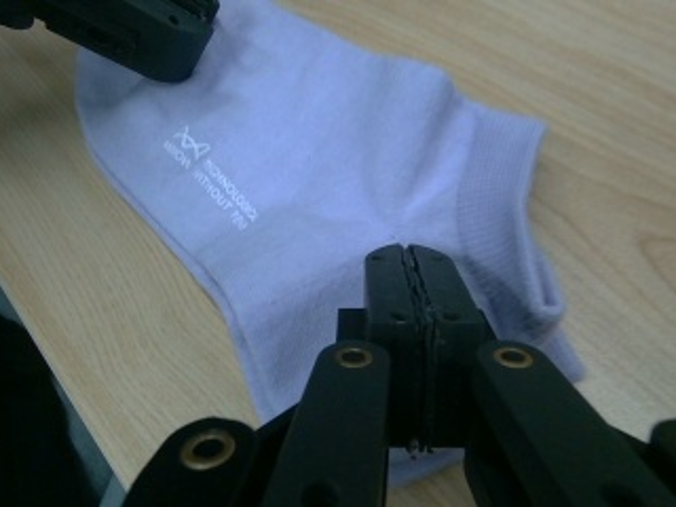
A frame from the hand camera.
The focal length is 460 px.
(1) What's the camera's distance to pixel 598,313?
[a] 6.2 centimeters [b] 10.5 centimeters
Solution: b
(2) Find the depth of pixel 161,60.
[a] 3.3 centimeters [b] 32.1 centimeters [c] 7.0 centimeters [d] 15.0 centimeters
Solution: d
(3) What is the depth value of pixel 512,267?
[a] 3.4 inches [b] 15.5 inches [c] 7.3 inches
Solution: a
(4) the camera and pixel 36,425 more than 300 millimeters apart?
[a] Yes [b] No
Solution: b
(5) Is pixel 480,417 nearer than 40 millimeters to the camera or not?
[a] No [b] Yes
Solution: a
